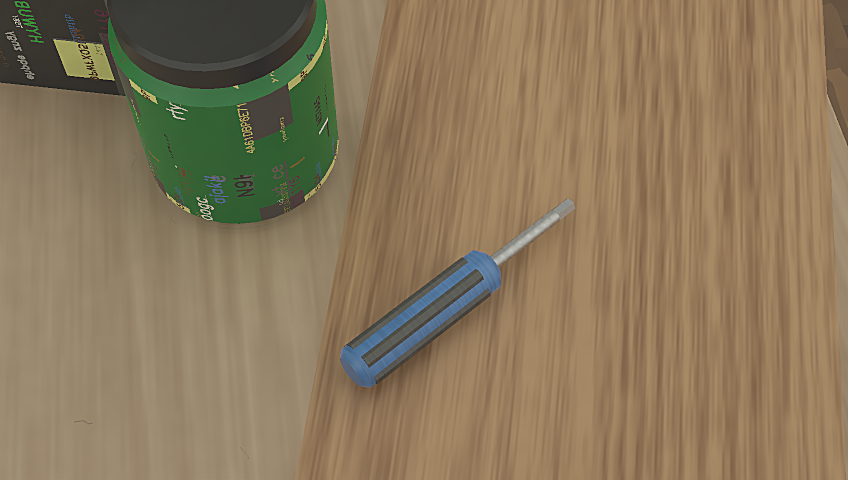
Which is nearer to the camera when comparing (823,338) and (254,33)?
(254,33)

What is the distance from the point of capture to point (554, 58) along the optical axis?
60.7 cm

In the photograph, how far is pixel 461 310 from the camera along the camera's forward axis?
51.8cm

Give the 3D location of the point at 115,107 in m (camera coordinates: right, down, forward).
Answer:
(-0.150, -0.065, 0.592)

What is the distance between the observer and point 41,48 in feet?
1.87

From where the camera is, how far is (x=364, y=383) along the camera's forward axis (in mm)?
503

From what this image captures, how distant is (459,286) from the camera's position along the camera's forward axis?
0.52 meters

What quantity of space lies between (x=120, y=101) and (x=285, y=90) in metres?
0.14

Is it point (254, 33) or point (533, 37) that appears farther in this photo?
point (533, 37)

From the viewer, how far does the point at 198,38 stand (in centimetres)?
46.8

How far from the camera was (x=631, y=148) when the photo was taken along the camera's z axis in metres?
0.58

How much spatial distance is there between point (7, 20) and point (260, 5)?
5.86 inches

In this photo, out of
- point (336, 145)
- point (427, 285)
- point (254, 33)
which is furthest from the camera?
point (336, 145)

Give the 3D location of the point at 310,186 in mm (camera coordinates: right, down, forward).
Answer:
(-52, -24, 552)

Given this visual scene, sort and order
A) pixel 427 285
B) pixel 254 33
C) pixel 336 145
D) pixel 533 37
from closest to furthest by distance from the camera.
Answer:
pixel 254 33 < pixel 427 285 < pixel 336 145 < pixel 533 37

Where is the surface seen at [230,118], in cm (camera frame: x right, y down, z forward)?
(-7.7, -4.8, 48.3)

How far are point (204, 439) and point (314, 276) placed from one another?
0.290 ft

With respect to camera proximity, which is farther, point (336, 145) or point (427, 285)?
point (336, 145)

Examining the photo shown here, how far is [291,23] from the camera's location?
47.2 centimetres

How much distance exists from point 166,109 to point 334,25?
158 mm

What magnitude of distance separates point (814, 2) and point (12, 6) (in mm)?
396

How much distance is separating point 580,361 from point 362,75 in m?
0.18

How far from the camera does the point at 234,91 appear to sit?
1.560 ft
